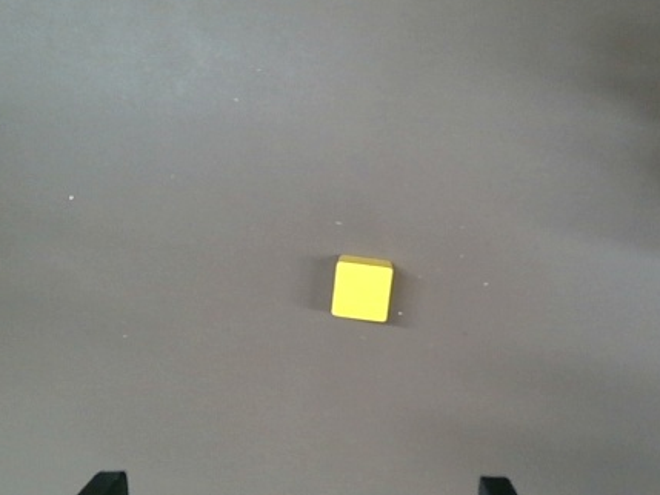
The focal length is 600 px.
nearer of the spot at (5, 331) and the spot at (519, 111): the spot at (519, 111)
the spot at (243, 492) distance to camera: 61.5 centimetres
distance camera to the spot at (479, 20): 53.7 centimetres
